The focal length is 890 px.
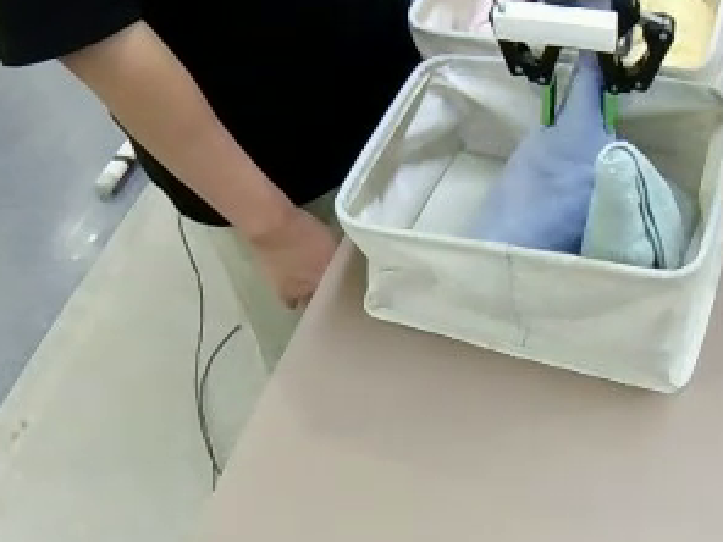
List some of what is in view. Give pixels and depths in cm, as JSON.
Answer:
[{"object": "worktop", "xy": [572, 528], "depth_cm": 60.3}]

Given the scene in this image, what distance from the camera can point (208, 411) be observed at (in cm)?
175.5

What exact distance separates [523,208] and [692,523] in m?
0.269

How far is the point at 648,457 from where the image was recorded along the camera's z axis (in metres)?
0.627

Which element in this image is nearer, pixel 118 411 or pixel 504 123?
pixel 504 123

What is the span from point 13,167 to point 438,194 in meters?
1.941

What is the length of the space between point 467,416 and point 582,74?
278 millimetres

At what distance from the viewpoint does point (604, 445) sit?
2.100 feet

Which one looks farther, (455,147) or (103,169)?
(103,169)

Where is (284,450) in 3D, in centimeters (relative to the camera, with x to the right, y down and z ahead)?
(-6.1, 14.0, 68.2)

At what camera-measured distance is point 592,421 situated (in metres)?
0.655

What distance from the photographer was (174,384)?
181.1cm

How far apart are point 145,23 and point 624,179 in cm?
40.9

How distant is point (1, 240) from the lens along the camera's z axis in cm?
222.9

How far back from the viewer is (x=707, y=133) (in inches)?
27.56

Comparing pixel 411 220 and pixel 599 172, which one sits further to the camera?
pixel 411 220

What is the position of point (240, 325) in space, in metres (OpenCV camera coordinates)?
(-0.259, 0.115, 1.881)

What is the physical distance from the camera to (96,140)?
241.3 cm
